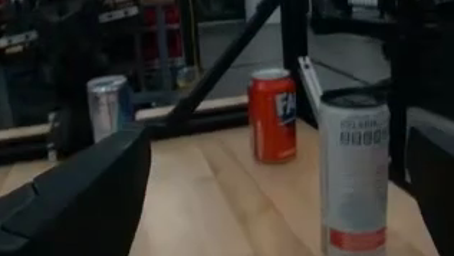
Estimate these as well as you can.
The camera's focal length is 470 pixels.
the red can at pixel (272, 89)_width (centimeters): 6
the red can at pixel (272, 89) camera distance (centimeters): 62
